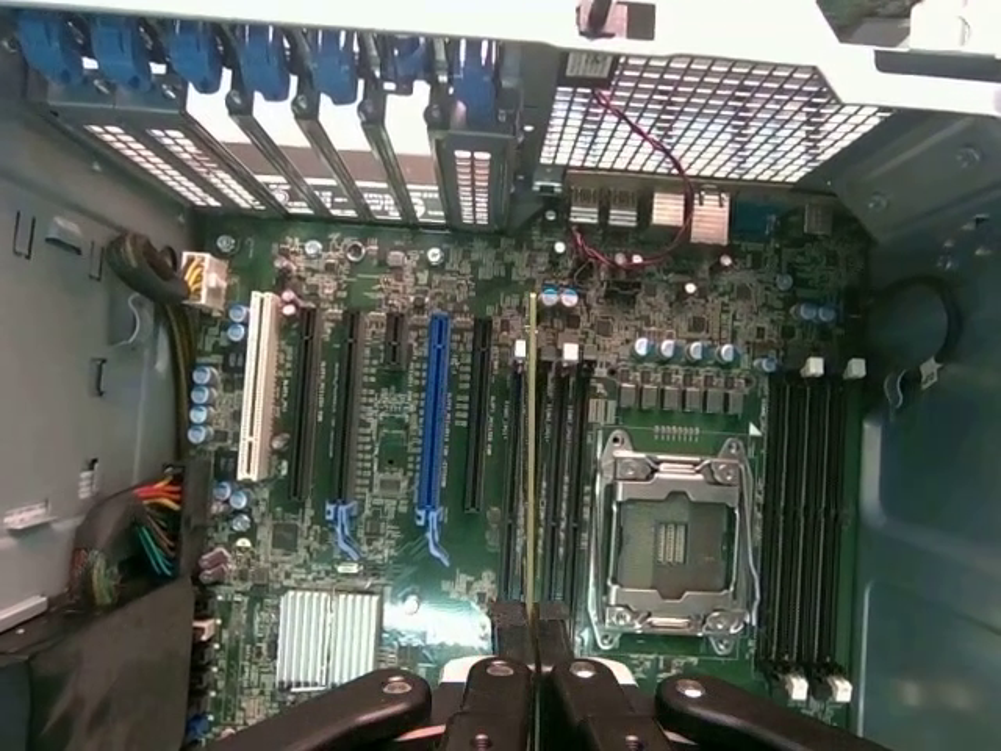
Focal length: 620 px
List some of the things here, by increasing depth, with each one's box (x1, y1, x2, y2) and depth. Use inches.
- blue plastic clip: [167, 20, 222, 94]; 6.9 in
- blue plastic clip: [16, 11, 84, 86]; 6.9 in
- blue plastic clip: [238, 25, 291, 102]; 6.9 in
- blue plastic clip: [91, 16, 153, 91]; 6.9 in
- blue plastic clip: [313, 30, 358, 105]; 7.0 in
- blue plastic clip: [454, 39, 496, 125]; 7.1 in
- red cable: [571, 91, 696, 269]; 7.5 in
- multicolored wire bundle: [135, 477, 181, 577]; 10.3 in
- white PCI slot: [238, 293, 280, 482]; 11.1 in
- black PCIe slot: [289, 307, 322, 499]; 11.4 in
- black PCIe slot: [332, 310, 364, 502]; 11.4 in
- black RAM slot: [383, 313, 407, 369]; 11.4 in
- blue PCIe slot: [414, 313, 450, 566]; 11.4 in
- black PCIe slot: [499, 363, 526, 599]; 11.5 in
- black PCIe slot: [463, 318, 493, 513]; 11.6 in
- black PCIe slot: [541, 365, 572, 601]; 11.6 in
- black PCIe slot: [561, 361, 593, 623]; 11.7 in
- black RAM slot: [757, 376, 791, 671]; 11.7 in
- green motherboard: [199, 202, 866, 732]; 11.7 in
- black RAM slot: [798, 382, 831, 670]; 11.7 in

